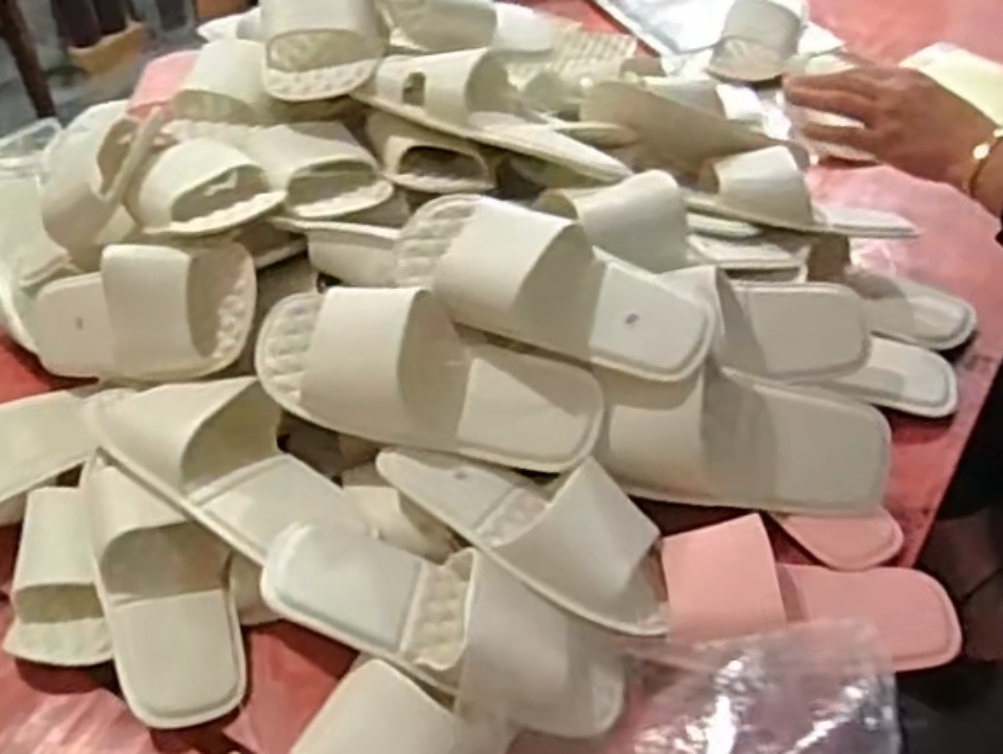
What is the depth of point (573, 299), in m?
0.729
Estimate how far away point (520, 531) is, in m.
0.688
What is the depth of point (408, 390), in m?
0.725
